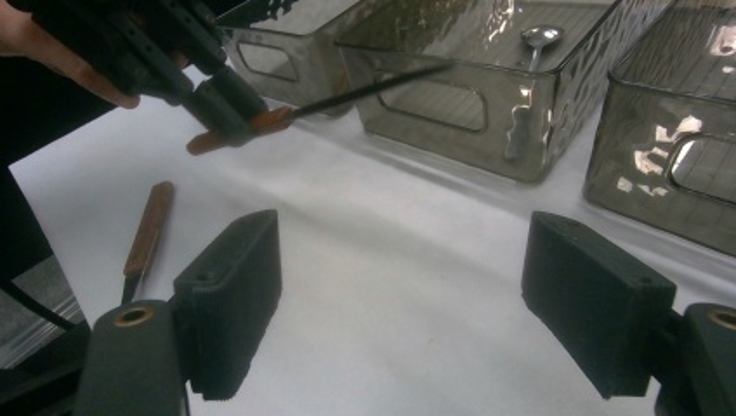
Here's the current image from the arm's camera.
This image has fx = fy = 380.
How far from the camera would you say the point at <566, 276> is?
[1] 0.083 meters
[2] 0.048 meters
1
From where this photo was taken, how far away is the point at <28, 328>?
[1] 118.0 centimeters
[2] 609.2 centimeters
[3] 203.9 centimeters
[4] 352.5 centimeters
1
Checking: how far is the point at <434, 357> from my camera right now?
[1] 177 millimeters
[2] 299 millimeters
1
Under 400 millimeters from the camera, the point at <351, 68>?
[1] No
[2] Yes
2
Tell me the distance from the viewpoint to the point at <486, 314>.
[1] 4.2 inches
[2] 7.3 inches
2
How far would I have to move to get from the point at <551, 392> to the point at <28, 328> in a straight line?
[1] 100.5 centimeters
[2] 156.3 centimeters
2
